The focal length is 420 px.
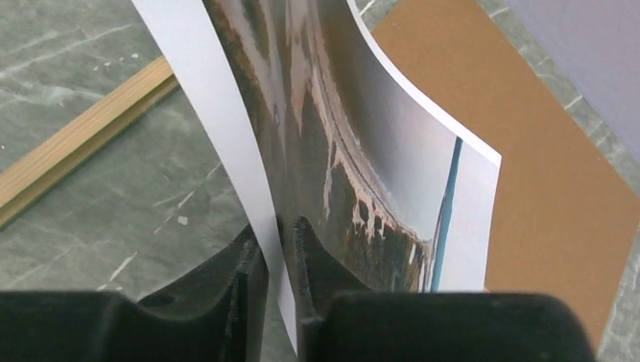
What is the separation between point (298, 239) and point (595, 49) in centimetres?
53.4

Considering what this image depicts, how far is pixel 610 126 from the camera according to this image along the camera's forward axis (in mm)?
562

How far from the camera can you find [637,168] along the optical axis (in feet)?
1.879

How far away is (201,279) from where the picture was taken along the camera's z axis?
0.087m

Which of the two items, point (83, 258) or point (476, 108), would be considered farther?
point (476, 108)

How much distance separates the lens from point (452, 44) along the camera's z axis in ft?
1.485

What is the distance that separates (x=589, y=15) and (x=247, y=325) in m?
0.546

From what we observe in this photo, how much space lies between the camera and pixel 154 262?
281mm

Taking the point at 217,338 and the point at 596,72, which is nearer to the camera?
the point at 217,338

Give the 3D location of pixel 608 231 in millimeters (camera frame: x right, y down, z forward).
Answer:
(343, 60, 513)

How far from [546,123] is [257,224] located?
1.550 feet

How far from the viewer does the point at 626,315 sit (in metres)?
0.502

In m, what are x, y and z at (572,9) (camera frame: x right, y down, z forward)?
(0.286, -0.196, 0.482)

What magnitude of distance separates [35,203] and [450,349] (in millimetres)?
295

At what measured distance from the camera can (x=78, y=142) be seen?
25.3cm

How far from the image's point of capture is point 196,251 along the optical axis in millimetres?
295

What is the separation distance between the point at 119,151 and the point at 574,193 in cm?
48.6

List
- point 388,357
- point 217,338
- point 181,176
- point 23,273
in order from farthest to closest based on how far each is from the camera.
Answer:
point 181,176, point 23,273, point 217,338, point 388,357

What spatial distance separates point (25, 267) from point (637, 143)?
2.227 feet

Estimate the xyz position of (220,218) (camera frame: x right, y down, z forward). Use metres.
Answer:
(-0.075, 0.028, 0.307)

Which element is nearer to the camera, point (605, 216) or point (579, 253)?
point (579, 253)

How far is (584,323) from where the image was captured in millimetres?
463

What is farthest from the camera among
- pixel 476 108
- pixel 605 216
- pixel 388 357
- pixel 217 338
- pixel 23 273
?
pixel 605 216
